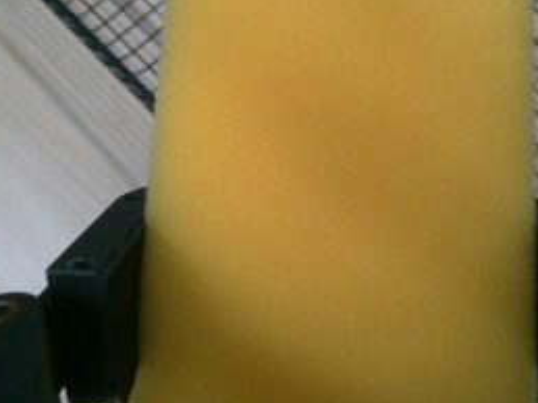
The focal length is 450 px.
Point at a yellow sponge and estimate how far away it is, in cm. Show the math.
Location: (339, 277)
Edge pixels: (150, 182), (530, 182)
Span in pixels = 530 − 150 = 380 px
True span ≈ 6.4 cm
Depth = focal length × true span ÷ span in pixels = 450 × 6.4 ÷ 380 = 7.6 cm
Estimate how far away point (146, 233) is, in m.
0.078
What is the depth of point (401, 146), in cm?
7.5
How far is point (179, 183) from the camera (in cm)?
7.6
